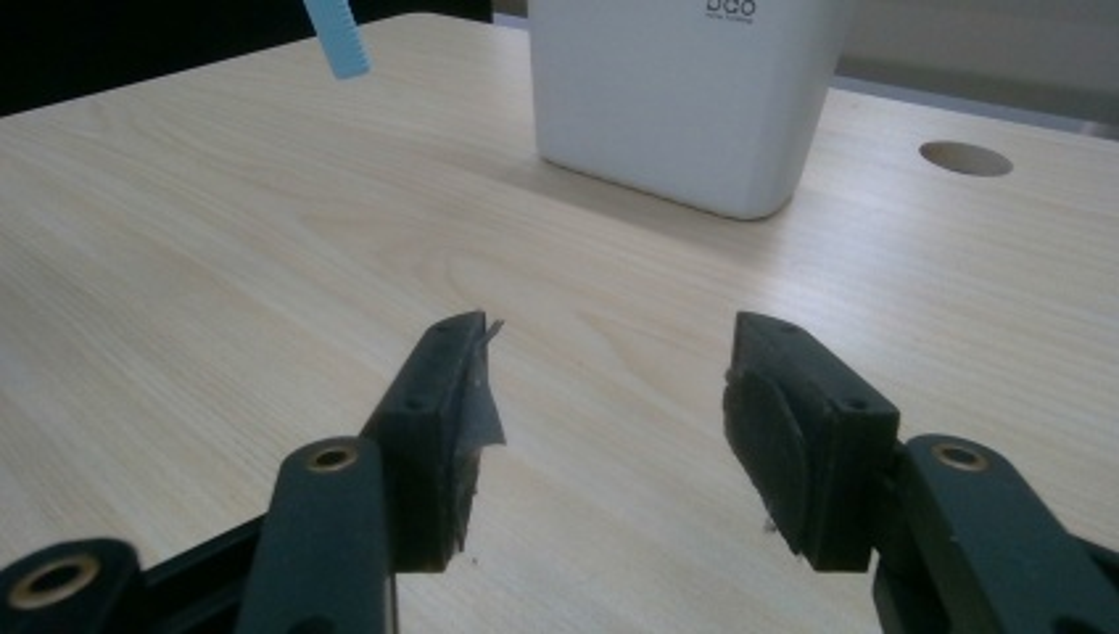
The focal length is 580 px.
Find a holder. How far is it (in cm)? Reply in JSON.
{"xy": [684, 91], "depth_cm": 25.3}
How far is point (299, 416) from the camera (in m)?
0.192
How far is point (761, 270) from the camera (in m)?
0.249
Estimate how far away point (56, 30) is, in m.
0.525
